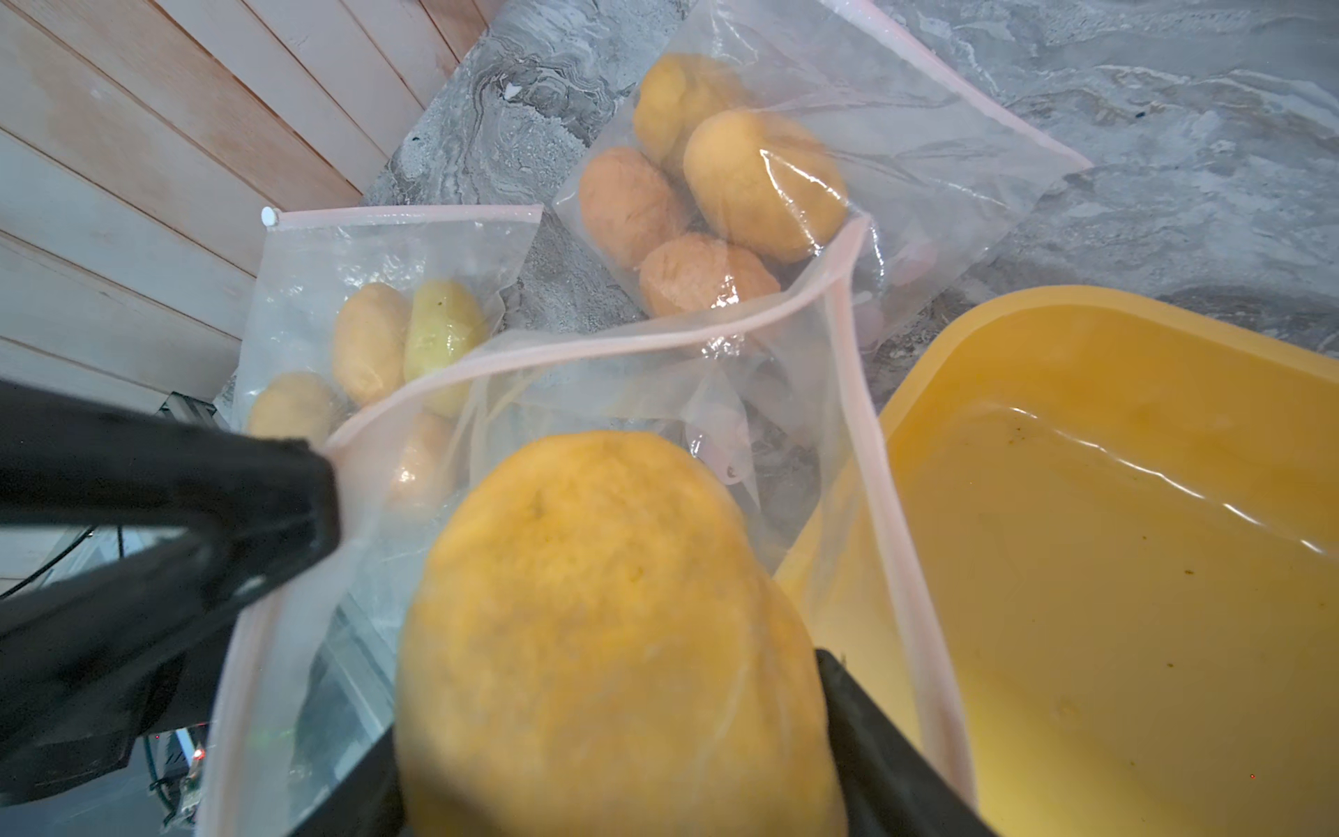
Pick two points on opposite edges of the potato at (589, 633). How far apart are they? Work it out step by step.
True size ≈ 6.3 cm
Edges: (402, 633), (807, 633)
Apparent size = 807 − 402 = 405 px
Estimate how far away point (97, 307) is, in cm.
43.1
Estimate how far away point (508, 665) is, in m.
0.06
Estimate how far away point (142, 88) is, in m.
0.40
